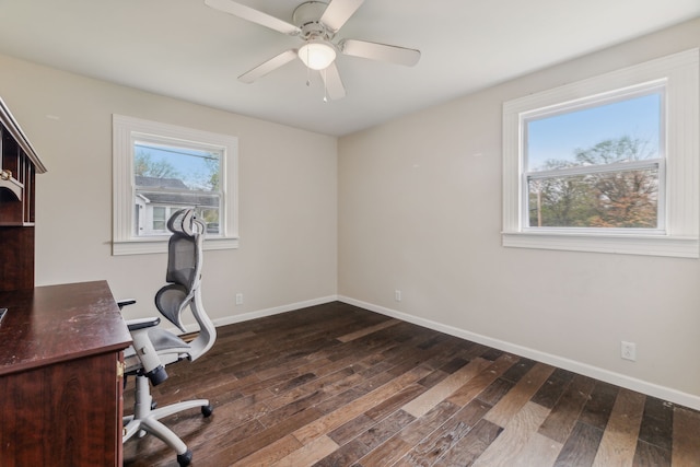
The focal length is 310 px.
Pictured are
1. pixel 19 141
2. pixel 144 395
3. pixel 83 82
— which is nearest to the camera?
pixel 19 141

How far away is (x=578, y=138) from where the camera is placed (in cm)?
248

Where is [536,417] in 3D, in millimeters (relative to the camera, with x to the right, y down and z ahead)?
(1147, 1130, 1904)

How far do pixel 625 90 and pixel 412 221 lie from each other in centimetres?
206

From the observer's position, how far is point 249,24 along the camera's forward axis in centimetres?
199

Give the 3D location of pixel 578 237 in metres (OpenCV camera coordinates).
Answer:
(1.78, 0.03, 2.41)

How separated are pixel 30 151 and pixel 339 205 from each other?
335 cm

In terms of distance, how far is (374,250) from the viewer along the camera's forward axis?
409 centimetres

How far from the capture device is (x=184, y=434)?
1736 mm

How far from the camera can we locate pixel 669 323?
81.2 inches

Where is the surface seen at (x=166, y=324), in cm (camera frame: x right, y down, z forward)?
(-188, 93, 318)

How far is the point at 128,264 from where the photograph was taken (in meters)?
2.94

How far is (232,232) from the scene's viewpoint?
3596mm

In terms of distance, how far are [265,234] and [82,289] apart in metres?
2.15

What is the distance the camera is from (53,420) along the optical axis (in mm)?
849

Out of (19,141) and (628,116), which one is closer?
(19,141)

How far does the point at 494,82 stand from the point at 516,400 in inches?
102

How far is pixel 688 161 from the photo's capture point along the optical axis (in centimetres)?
196

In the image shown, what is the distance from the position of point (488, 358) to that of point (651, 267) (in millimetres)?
1348

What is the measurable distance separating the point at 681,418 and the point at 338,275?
141 inches

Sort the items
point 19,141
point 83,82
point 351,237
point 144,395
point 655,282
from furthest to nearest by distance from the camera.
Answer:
1. point 351,237
2. point 83,82
3. point 655,282
4. point 144,395
5. point 19,141

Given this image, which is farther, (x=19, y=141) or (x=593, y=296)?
(x=593, y=296)

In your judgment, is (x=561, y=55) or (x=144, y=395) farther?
(x=561, y=55)
